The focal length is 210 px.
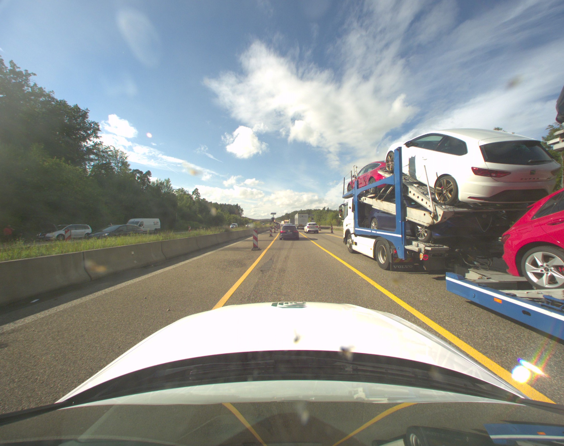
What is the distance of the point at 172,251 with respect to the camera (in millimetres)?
10076

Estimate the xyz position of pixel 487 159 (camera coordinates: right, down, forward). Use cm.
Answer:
(365, -112, 382)

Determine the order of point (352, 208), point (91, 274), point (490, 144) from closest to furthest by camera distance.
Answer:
point (490, 144), point (91, 274), point (352, 208)

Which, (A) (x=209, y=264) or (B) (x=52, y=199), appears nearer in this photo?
(A) (x=209, y=264)

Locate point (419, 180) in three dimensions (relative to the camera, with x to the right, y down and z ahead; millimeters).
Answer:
(3554, -1090, 5612)

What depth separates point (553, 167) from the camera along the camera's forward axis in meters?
3.58

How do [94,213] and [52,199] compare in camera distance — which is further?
[94,213]

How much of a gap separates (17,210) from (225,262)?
2654 cm

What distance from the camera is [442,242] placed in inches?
224

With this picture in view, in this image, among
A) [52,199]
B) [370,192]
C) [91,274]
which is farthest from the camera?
[52,199]

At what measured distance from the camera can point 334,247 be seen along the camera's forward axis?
13.5 meters

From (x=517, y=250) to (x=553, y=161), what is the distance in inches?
68.6

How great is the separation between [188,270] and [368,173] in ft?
25.7

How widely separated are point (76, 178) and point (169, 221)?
72.2 ft

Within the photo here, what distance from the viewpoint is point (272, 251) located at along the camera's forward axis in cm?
1176

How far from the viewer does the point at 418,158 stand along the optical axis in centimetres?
547

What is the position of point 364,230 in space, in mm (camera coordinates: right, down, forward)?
(3115, 355, 8338)

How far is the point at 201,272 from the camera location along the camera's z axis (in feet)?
22.5

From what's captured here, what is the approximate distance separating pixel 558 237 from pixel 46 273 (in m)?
9.45

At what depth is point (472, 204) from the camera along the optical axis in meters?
4.34

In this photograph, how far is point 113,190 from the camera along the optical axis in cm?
3352

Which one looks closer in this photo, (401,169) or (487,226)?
(487,226)

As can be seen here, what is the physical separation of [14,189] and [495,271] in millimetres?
32995
